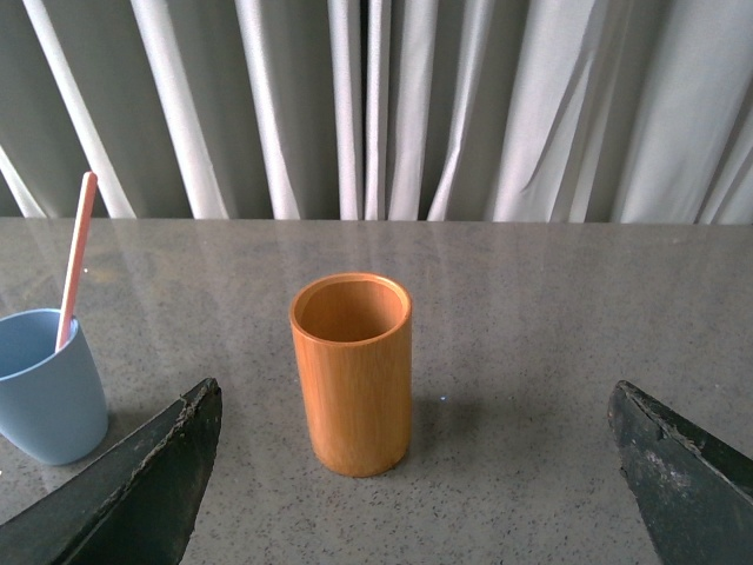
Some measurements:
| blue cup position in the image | column 46, row 384 |
